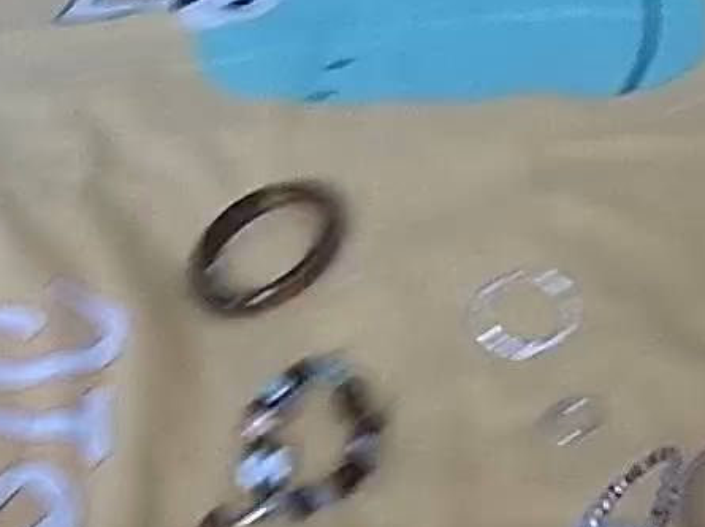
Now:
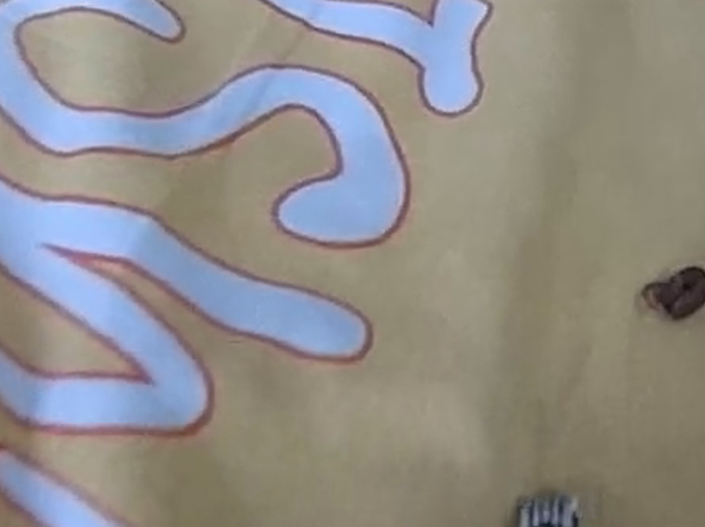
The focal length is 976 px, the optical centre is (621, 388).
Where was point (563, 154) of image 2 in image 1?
[153, 465]
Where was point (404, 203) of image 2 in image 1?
[79, 520]
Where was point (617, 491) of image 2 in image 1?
out of view
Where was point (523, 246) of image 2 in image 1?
[135, 523]
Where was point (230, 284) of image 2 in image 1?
out of view
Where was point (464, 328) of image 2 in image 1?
out of view
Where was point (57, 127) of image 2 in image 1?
out of view
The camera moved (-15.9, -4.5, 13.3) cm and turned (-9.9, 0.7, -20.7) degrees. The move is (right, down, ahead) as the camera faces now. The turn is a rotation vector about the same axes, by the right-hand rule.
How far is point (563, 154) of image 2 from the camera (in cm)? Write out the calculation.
Same point in image 1: (153, 465)
Lens distortion: too large to triangulate
Estimated depth: about 20.2 cm
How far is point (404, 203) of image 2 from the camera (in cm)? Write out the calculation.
Same point in image 1: (79, 520)
Lens distortion: too large to triangulate
Estimated depth: about 18.5 cm
